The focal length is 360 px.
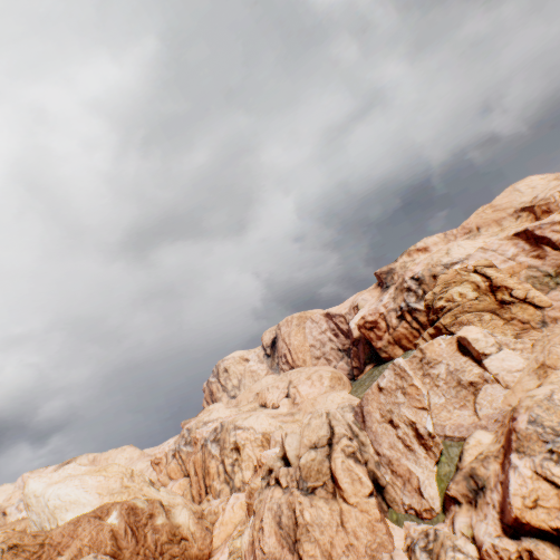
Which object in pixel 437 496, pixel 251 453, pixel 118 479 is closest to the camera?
pixel 437 496

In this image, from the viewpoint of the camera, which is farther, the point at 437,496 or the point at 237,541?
the point at 237,541

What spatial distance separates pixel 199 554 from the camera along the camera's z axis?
46.1 metres

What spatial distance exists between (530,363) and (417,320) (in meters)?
55.2

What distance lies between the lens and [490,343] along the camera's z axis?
23.5 metres

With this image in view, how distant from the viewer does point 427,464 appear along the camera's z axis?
21.9 metres

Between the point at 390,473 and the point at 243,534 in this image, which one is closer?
the point at 390,473

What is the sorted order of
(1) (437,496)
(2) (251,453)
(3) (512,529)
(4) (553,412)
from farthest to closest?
1. (2) (251,453)
2. (1) (437,496)
3. (4) (553,412)
4. (3) (512,529)

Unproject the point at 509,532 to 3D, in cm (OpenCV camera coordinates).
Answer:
(957, 1061, 1572)

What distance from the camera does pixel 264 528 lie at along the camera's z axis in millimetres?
23061

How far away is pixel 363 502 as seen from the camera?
21.1 m

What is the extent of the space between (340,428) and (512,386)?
34.8 feet

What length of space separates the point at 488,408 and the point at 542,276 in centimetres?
1065

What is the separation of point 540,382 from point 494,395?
2.60m

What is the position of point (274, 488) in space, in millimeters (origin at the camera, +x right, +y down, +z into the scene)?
(-434, 14752, 25649)

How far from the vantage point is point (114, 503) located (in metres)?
44.1

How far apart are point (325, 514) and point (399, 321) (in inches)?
2392

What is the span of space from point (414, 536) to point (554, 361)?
12.1m

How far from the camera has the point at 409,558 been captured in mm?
18573

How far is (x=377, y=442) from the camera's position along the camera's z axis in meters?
24.3

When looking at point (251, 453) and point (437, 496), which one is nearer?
point (437, 496)

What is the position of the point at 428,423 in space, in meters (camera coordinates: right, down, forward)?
(8.91, 8.65, 22.21)

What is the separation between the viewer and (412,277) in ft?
255
